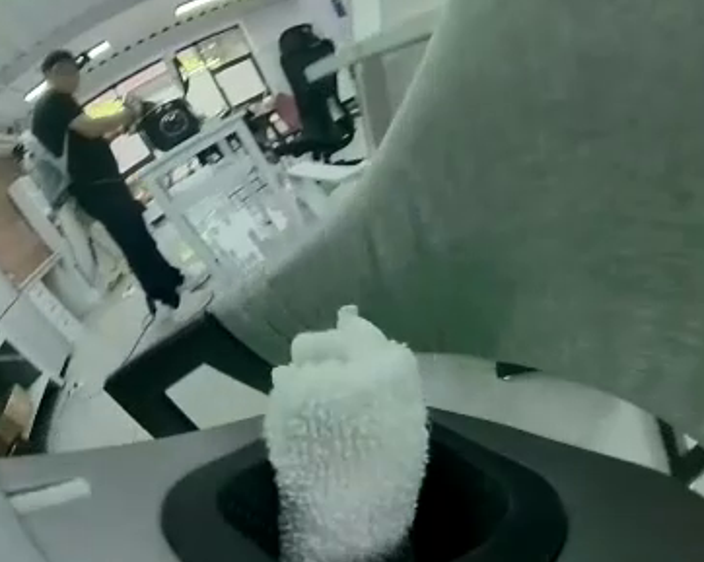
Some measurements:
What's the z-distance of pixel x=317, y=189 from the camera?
Around 65.2cm
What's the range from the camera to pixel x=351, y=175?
Around 48.4cm
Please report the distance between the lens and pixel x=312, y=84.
Around 157.5cm
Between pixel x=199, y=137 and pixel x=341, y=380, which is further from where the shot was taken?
Pixel x=199, y=137
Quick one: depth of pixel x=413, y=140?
Around 13.8cm
